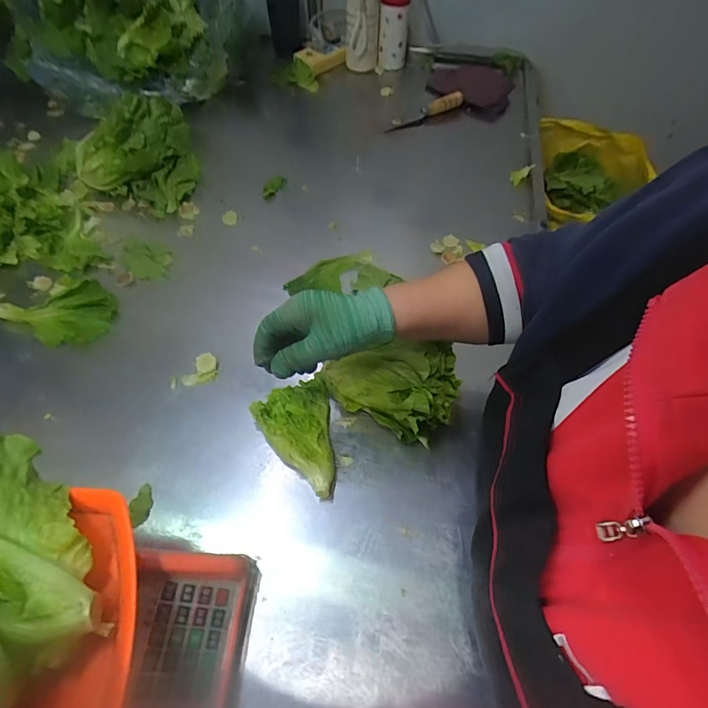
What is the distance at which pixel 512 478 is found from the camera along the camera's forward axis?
29.6cm

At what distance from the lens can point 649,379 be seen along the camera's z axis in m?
0.201

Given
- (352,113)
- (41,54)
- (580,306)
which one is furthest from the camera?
(352,113)

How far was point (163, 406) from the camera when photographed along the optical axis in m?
0.530

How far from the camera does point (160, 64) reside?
82.7 centimetres

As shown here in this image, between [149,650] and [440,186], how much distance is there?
1.229 metres

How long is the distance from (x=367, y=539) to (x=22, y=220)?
27.20 inches

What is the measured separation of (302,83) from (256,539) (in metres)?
0.933

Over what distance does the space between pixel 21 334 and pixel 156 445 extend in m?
0.273

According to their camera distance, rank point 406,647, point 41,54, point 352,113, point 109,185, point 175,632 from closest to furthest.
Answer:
point 175,632, point 406,647, point 109,185, point 41,54, point 352,113

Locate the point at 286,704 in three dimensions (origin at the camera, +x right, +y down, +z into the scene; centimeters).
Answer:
(-5.9, 30.6, 37.3)

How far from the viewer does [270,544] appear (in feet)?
1.493

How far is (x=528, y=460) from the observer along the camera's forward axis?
29.0 cm

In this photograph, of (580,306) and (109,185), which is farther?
(109,185)

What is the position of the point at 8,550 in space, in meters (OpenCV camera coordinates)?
(-0.237, 0.135, 0.294)

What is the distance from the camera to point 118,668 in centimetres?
29.5

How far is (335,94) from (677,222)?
0.891 metres

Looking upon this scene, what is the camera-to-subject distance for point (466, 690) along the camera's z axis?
379 millimetres

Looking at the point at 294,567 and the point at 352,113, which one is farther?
the point at 352,113

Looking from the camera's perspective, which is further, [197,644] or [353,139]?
[353,139]

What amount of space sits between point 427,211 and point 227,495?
1.151m

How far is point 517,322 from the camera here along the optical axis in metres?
0.411

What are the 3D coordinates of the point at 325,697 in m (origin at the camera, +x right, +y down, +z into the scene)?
(-0.025, 0.304, 0.378)
